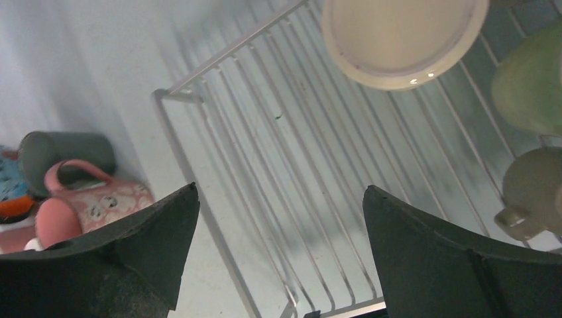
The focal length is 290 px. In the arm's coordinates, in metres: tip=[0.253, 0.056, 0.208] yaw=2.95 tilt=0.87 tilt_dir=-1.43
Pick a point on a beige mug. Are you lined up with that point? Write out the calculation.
Beige mug: pixel (529, 215)
Going straight down, the gripper lands at: (342, 159)
Gap right in the picture ≈ 0.150 m
Gap up in the picture ≈ -0.030 m
Picture right, in the arm's axes = (cos(yaw), sin(yaw)) = (cos(2.95), sin(2.95)) = (-0.982, 0.190)
Picture up, in the arm's axes = (-sin(yaw), cos(yaw)) = (-0.190, -0.982)
Move = gap right * picture right + gap up * picture up = 0.150 * (-0.982, 0.190) + (-0.030) * (-0.190, -0.982) = (-0.142, 0.058) m
Target = tip + move = (0.253, 0.056) + (-0.142, 0.058) = (0.111, 0.114) m
Length of the move = sqrt((-0.142)^2 + 0.058^2) = 0.153 m
Lined up (within 0.02 m)? 0.153 >= 0.02, so no
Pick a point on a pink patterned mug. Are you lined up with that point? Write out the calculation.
Pink patterned mug: pixel (79, 210)
Going straight down, the gripper lands at: (342, 159)
Gap right in the picture ≈ -0.291 m
Gap up in the picture ≈ -0.060 m
Picture right, in the arm's axes = (cos(yaw), sin(yaw)) = (cos(2.95), sin(2.95)) = (-0.982, 0.190)
Picture up, in the arm's axes = (-sin(yaw), cos(yaw)) = (-0.190, -0.982)
Move = gap right * picture right + gap up * picture up = -0.291 * (-0.982, 0.190) + (-0.060) * (-0.190, -0.982) = (0.297, 0.004) m
Target = tip + move = (0.253, 0.056) + (0.297, 0.004) = (0.550, 0.060) m
Length of the move = sqrt(0.297^2 + 0.004^2) = 0.297 m
Lined up (within 0.02 m)? 0.297 >= 0.02, so no
